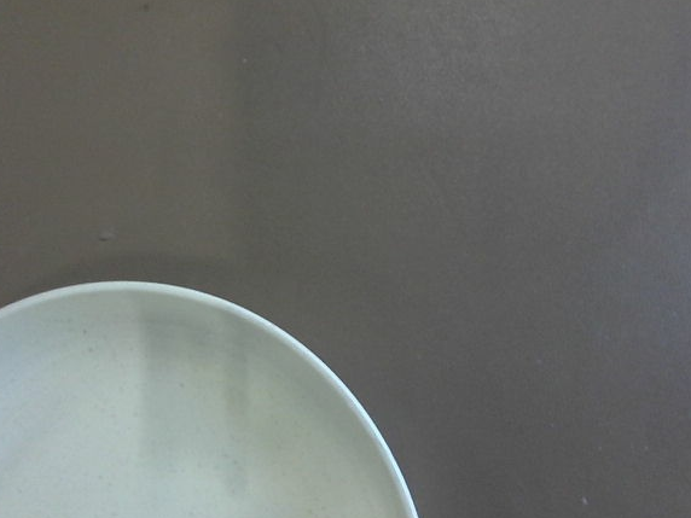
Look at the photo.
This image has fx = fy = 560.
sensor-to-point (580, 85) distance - 20.1 cm
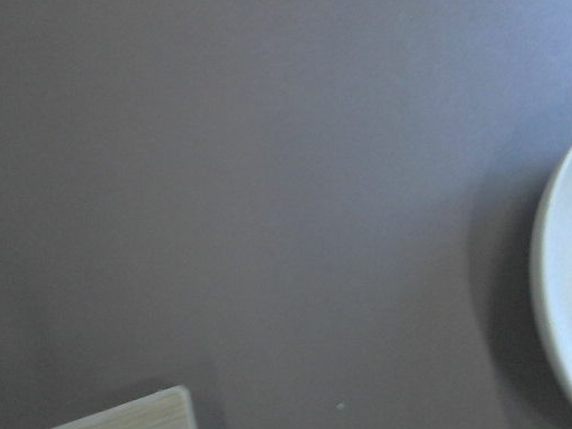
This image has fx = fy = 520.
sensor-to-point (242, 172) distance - 24.6 cm
